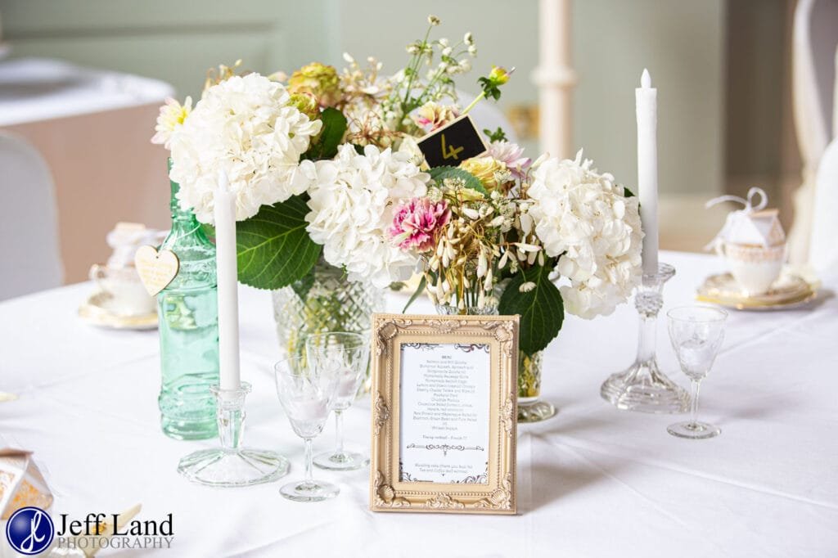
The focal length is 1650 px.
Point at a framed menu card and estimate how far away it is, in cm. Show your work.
Pixel: (443, 413)
Opposite edges: (442, 510), (445, 316)
Size in the image = √((445 - 442)² + (510 - 316)²) = 194 px
Actual size ≈ 17.9 cm
Distance from the camera = focal length × actual size / size in the image = 1650 × 17.9 / 194 = 152.2 cm
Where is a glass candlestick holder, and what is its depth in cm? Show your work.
Pixel: (646, 367)
Opposite edges: (642, 411), (661, 263)
Size in the image = √((661 - 642)² + (411 - 263)²) = 149 px
Actual size ≈ 16.0 cm
Distance from the camera = focal length × actual size / size in the image = 1650 × 16.0 / 149 = 177.2 cm
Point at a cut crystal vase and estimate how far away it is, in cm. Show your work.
Pixel: (323, 308)
Opposite edges: (275, 319), (384, 292)
Size in the image = √((384 - 275)² + (319 - 292)²) = 112 px
Actual size ≈ 11.9 cm
Distance from the camera = focal length × actual size / size in the image = 1650 × 11.9 / 112 = 175.3 cm
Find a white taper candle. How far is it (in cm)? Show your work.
Pixel: (226, 285)
Opposite edges: (223, 171), (230, 389)
Size in the image = √((230 - 223)² + (389 - 171)²) = 218 px
Actual size ≈ 20.3 cm
Distance from the camera = focal length × actual size / size in the image = 1650 × 20.3 / 218 = 153.6 cm
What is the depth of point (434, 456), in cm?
151.6
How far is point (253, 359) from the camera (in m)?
1.960
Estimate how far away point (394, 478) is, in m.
1.519
